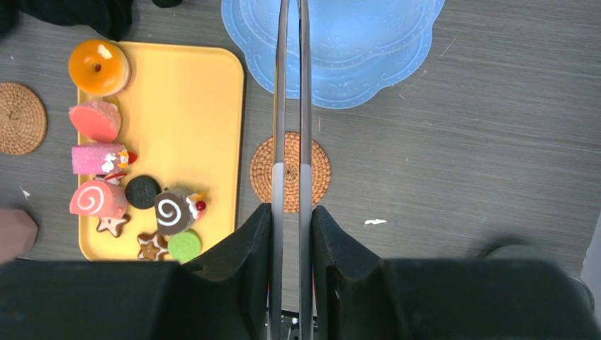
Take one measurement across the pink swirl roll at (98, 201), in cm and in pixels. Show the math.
Physical size: about 4.5 cm
Opposite edges: (97, 216), (100, 180)
Apparent size = sqrt((100 - 97)^2 + (216 - 180)^2) = 36 px
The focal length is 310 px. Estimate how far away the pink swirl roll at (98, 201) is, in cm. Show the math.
Depth = focal length * physical size / apparent size = 310 * 4.5 / 36 = 38.8 cm
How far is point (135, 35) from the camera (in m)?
0.400
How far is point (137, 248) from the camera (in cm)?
43.4
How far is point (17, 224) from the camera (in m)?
0.409
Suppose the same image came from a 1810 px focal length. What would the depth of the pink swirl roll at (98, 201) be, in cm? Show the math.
Depth = focal length * physical size / apparent size = 1810 * 4.5 / 36 = 226.2 cm
